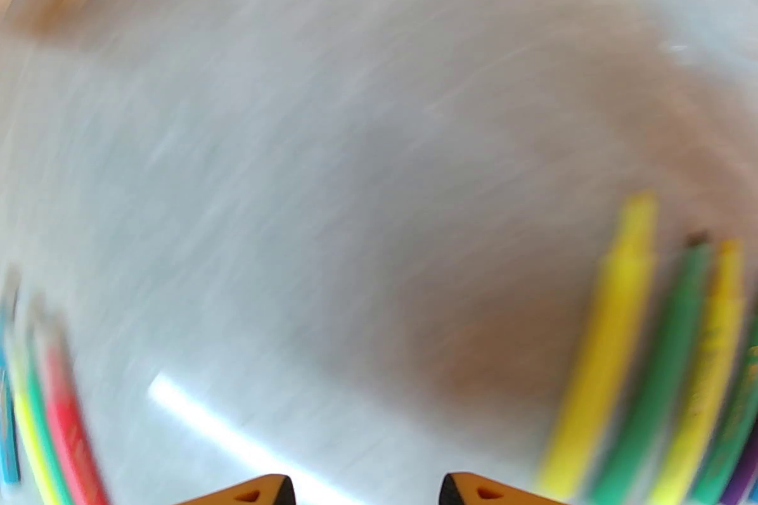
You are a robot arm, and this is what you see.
Operator: The green pen located at 658,389: left or right of the hand?
Robot: right
Operator: Ignoring left-right and up-down, how far ahead of the fingers along the approach axis is the green pen located at 658,389 in millimetres?
Robot: 29
Operator: What's the left-right separation from the fingertips to the yellow marker located at 621,293 in millimetres?
Robot: 91 to the right
Operator: How should the TCP move vertically in its camera image, up or down, to point straight at the yellow marker located at 621,293?
Robot: up
